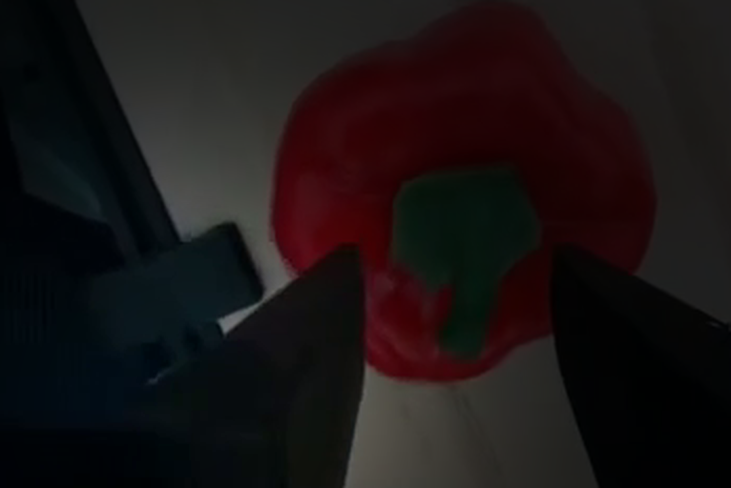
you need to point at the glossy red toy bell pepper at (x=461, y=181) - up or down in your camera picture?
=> up
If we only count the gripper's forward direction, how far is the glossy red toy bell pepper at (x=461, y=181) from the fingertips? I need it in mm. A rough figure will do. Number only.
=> 10
